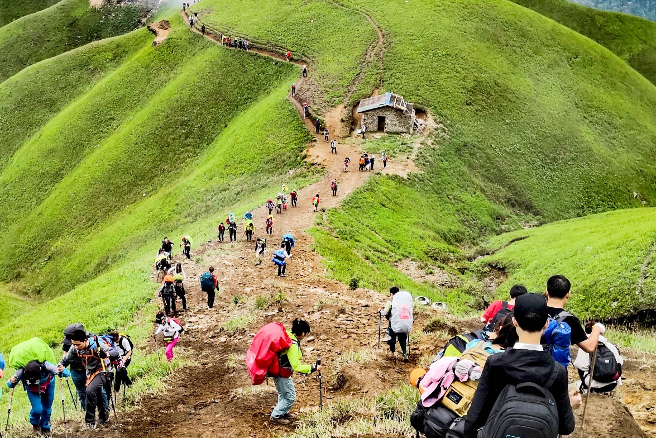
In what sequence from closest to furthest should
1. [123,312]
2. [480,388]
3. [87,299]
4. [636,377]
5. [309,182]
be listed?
[480,388]
[636,377]
[123,312]
[87,299]
[309,182]

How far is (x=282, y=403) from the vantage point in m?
12.2

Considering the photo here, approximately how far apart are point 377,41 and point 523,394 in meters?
61.9

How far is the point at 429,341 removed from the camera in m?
17.7

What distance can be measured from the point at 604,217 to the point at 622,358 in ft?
104

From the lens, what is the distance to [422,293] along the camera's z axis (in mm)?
31203

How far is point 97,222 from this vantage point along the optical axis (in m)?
53.2

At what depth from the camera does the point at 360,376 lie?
47.1 ft

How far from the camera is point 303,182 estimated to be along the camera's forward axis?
42701mm

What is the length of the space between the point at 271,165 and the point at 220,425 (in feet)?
117

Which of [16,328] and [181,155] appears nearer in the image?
[16,328]

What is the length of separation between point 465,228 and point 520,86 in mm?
25088

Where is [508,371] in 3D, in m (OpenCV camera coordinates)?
(1.71, 1.45, 6.22)

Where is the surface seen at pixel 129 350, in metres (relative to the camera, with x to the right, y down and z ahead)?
(-4.63, 3.05, 13.49)

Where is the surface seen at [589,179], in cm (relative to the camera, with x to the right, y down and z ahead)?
(2263, -374, 5574)

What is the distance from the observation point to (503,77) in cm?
6164

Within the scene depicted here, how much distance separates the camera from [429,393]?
8.03m

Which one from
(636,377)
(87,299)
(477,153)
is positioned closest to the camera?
(636,377)

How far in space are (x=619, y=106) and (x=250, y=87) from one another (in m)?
39.8

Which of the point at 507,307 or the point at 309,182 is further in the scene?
the point at 309,182

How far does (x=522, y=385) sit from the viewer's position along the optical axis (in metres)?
6.10

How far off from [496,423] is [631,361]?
1130 cm
